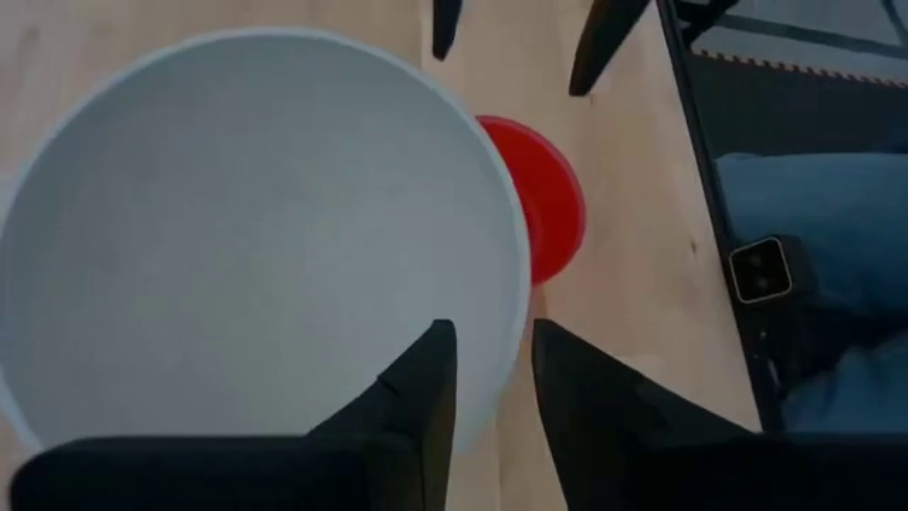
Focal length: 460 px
Compute the lateral displacement of the white bowl near [243, 226] from the center of the fingertips. Report lengths in meters. Best guess: 0.101 m left.
Give the depth of the white bowl near [243, 226] relative to the camera. Report lengths in meters. About 0.194 m from the camera.
